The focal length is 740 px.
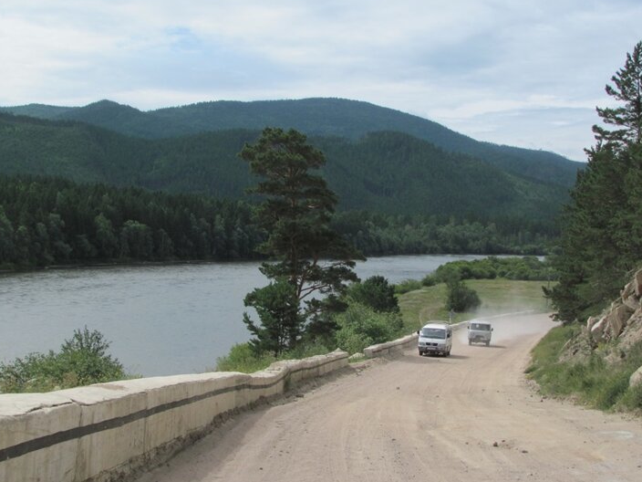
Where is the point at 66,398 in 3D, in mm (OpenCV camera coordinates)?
(-2109, 1301, 6050)

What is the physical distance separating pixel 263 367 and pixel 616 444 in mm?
13015

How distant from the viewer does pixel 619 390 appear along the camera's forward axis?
1476cm

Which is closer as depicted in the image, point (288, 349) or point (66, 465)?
point (66, 465)

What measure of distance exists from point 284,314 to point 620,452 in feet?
86.0

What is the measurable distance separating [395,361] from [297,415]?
19516mm

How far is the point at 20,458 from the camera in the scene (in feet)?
17.1

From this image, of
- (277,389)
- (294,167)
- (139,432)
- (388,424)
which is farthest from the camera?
(294,167)

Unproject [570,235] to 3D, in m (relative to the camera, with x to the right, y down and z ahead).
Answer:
(15.07, -0.30, 44.81)

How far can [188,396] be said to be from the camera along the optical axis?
9111 millimetres

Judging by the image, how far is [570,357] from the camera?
24.9 meters

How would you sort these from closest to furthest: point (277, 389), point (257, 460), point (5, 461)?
point (5, 461)
point (257, 460)
point (277, 389)

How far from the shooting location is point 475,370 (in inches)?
1216

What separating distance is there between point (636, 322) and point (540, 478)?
490 inches

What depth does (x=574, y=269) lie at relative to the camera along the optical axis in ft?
150

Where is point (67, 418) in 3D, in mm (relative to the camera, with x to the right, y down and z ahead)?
(-2019, 1410, 5813)

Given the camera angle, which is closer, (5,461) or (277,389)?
(5,461)

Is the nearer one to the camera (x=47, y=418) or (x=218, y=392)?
(x=47, y=418)

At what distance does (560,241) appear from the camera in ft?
182

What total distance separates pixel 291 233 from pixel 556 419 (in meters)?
28.3

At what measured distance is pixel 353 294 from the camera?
6254 cm

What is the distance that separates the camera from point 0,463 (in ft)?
16.4

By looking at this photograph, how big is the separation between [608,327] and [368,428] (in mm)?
12834
